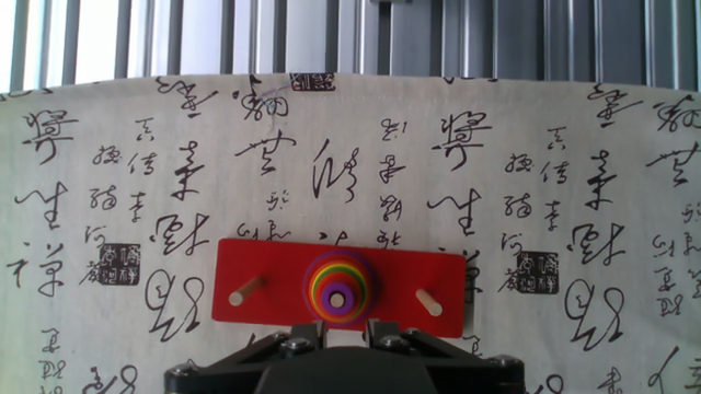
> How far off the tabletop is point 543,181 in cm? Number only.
0.0
